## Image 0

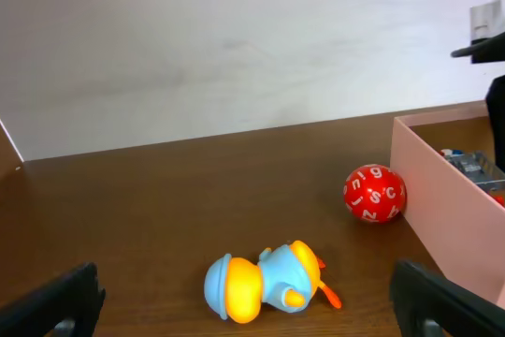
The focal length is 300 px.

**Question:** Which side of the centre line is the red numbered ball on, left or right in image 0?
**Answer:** right

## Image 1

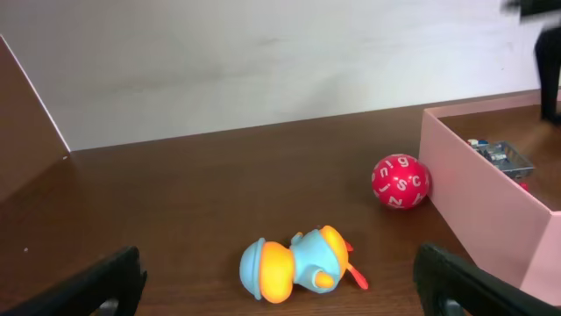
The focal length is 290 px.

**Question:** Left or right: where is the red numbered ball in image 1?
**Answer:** right

